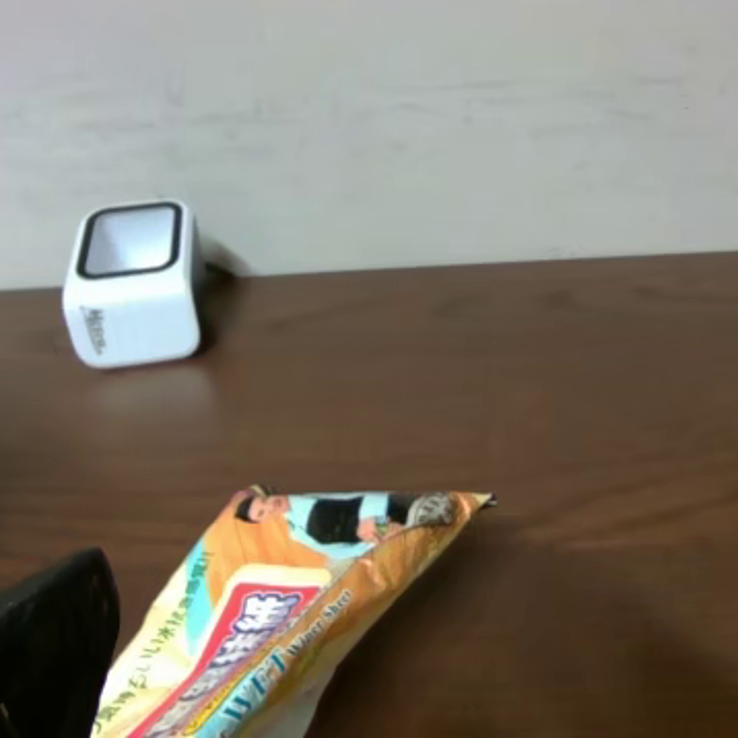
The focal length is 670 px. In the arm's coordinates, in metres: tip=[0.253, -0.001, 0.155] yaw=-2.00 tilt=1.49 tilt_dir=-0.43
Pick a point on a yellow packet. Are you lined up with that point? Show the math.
Yellow packet: pixel (295, 569)
Where the gripper would land if lowered vertically: below the picture
Offset right in the picture: about -0.064 m
Offset up in the picture: about 0.115 m
Picture right, in the arm's axes = (cos(yaw), sin(yaw)) = (cos(-2.00), sin(-2.00)) = (-0.416, -0.909)
Picture up, in the arm's axes = (-sin(yaw), cos(yaw)) = (0.909, -0.416)
Move = offset right * picture right + offset up * picture up = -0.064 * (-0.416, -0.909) + 0.115 * (0.909, -0.416) = (0.131, 0.010) m
New position = tip + move = (0.253, -0.001) + (0.131, 0.010) = (0.384, 0.009) m
Distance to move = sqrt(0.131^2 + 0.010^2) = 0.131 m
Lined up (within 0.02 m)? 0.131 >= 0.02, so no
